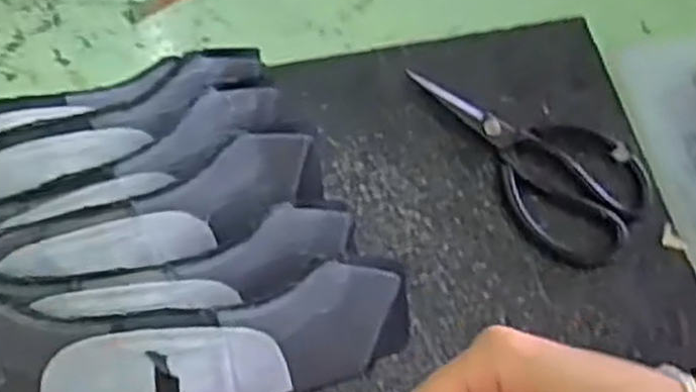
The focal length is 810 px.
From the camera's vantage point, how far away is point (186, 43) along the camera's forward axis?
628 millimetres

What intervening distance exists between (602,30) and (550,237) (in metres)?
0.20

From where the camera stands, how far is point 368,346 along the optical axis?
536 mm

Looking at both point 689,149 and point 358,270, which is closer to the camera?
point 358,270

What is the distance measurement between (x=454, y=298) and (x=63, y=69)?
335mm

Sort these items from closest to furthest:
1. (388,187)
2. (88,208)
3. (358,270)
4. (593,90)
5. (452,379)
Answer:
(452,379) < (88,208) < (358,270) < (388,187) < (593,90)

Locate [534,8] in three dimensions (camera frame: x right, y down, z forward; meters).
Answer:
(0.147, -0.152, 0.687)

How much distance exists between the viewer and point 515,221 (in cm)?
59.3

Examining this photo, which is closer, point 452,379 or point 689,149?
point 452,379

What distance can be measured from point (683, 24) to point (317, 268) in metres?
0.41

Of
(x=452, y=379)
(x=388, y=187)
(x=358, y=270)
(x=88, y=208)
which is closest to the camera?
(x=452, y=379)

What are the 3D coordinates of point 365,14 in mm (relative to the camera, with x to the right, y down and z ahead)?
(13, -148, 670)

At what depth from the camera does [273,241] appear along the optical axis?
514mm

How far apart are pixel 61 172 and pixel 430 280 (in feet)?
0.84

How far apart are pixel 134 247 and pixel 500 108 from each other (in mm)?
298

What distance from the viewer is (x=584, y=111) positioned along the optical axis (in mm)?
639

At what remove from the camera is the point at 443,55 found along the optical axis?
0.63 meters

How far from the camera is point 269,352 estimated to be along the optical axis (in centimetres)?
48.5

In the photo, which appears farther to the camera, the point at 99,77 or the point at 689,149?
the point at 689,149

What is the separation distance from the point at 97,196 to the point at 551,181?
32.1 cm

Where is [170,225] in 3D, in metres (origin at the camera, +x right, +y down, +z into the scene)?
(-0.110, 0.018, 0.489)

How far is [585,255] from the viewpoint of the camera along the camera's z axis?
59.5 cm

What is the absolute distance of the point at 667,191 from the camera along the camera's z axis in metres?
0.64
